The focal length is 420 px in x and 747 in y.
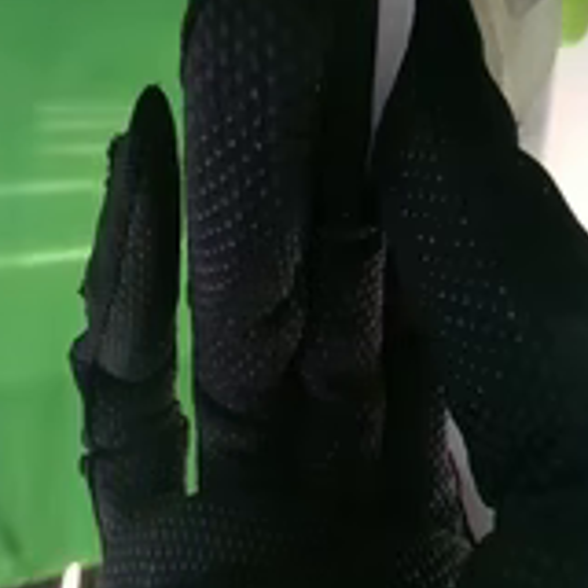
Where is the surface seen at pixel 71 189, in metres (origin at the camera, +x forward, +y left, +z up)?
(1.069, 0.594, 0.157)

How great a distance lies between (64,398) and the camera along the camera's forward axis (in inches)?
46.61

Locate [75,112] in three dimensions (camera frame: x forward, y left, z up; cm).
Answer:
(103.3, 56.5, 26.4)

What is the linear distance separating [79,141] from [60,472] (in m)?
0.58

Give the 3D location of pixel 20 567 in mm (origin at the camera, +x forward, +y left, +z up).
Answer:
(1240, 849, -478)

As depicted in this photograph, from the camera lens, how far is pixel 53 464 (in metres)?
1.21

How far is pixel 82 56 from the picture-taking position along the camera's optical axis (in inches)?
39.79

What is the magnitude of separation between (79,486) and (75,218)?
49.0cm

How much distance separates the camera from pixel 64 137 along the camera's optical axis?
103.6 centimetres

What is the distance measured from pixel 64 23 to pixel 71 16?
0.02 m

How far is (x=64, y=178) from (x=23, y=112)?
127 millimetres

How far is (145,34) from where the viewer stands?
104.7cm

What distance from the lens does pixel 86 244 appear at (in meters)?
1.11

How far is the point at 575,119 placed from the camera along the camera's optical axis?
243.0cm

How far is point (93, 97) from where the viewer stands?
1039 millimetres

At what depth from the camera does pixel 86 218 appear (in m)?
1.10

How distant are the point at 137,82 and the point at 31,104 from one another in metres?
0.26
